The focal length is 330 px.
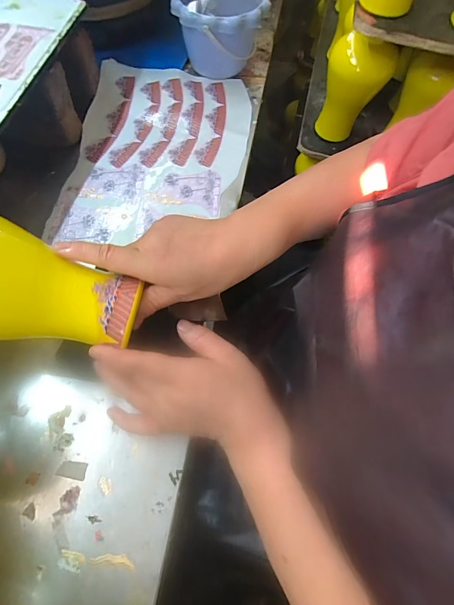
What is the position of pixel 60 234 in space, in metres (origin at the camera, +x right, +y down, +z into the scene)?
(-0.229, -0.094, 0.437)

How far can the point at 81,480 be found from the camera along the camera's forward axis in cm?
34.5

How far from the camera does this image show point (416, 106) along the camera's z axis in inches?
20.83

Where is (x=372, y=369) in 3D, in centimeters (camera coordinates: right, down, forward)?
(9.1, 4.0, 22.1)

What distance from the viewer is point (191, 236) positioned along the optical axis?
0.919ft

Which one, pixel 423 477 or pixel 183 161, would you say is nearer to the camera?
pixel 423 477

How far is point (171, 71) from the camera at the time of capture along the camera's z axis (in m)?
0.565

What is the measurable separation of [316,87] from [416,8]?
0.946ft

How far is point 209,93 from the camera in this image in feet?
1.853

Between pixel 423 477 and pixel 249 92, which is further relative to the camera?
pixel 249 92

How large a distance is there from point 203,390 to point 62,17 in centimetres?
51.9

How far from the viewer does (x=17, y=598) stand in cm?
31.3

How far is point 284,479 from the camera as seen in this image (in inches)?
11.26

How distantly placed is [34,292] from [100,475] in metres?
0.206

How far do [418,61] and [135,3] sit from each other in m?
0.478

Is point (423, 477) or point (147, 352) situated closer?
point (423, 477)

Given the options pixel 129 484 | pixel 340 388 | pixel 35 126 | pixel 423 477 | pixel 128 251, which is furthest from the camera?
pixel 35 126

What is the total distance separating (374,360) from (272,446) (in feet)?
0.390

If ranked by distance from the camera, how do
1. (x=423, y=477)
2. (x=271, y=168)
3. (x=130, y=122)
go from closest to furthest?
1. (x=423, y=477)
2. (x=130, y=122)
3. (x=271, y=168)

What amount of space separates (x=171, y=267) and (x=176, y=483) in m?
0.225

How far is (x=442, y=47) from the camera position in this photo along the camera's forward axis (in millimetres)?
399

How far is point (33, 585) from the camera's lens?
0.317 m

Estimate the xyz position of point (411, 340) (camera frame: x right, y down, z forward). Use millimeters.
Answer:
(108, 21, 206)
